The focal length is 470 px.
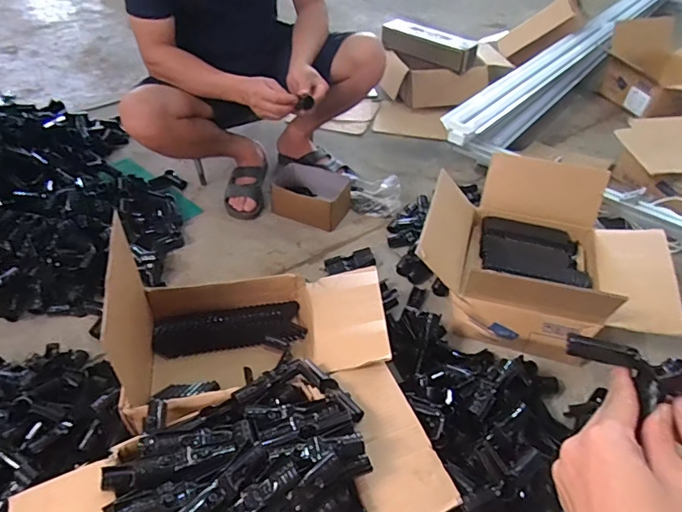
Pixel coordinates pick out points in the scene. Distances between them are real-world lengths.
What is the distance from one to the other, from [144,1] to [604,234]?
1146mm

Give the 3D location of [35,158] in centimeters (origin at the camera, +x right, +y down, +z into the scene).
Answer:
(-85.6, -27.3, 132.9)

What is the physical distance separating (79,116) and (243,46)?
67.6 cm

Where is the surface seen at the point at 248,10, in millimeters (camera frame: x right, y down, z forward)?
(-237, -631, 1217)

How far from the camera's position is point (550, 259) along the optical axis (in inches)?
42.86

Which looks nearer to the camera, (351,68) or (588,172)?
(588,172)

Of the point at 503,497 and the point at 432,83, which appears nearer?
the point at 503,497

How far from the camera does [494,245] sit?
1.115 m

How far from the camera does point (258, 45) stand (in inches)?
50.16

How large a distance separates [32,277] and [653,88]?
75.58 inches

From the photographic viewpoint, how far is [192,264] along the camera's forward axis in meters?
1.177

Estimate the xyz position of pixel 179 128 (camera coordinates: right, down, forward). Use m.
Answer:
(-0.371, -0.294, 1.090)

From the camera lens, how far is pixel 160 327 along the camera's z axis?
97.2 centimetres

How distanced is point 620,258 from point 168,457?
36.91 inches

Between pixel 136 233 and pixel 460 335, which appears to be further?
pixel 136 233

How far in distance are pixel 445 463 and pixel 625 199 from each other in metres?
0.807

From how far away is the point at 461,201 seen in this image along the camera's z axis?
1.100m

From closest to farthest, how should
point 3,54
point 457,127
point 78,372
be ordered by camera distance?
point 78,372 < point 457,127 < point 3,54

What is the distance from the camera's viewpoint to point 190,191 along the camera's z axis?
139.8 centimetres

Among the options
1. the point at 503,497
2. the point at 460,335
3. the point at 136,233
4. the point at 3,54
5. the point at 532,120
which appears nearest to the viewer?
the point at 503,497

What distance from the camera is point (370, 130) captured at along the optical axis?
5.445ft

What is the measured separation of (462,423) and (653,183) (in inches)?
40.41

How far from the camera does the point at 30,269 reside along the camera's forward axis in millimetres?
1048
